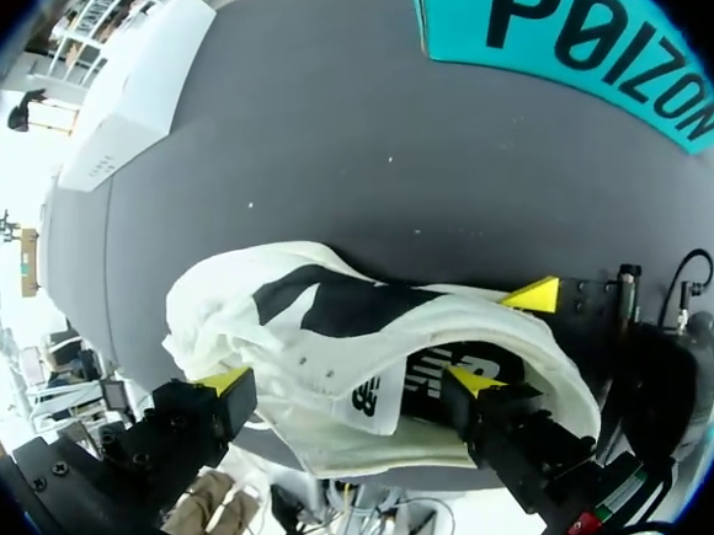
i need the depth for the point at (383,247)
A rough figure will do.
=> 0.18m.
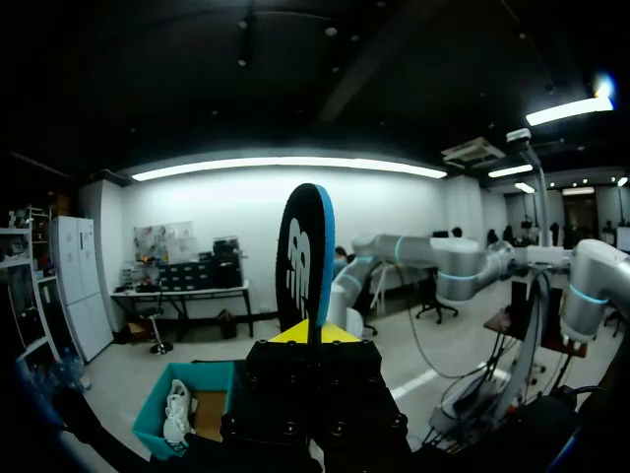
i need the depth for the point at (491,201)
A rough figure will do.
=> 4.90m.
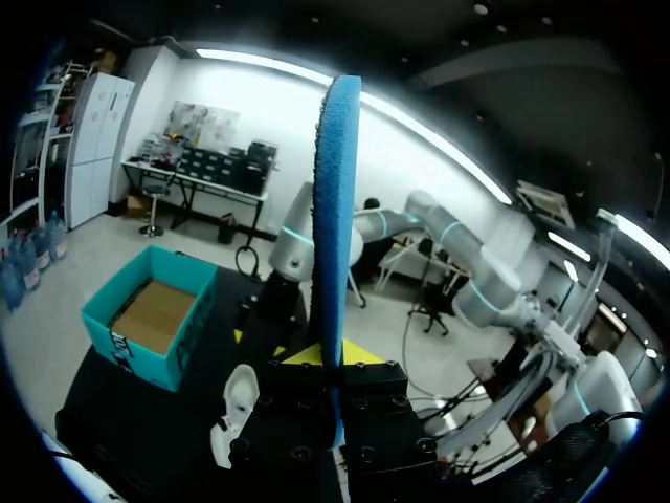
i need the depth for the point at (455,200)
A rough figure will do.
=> 3.55m.
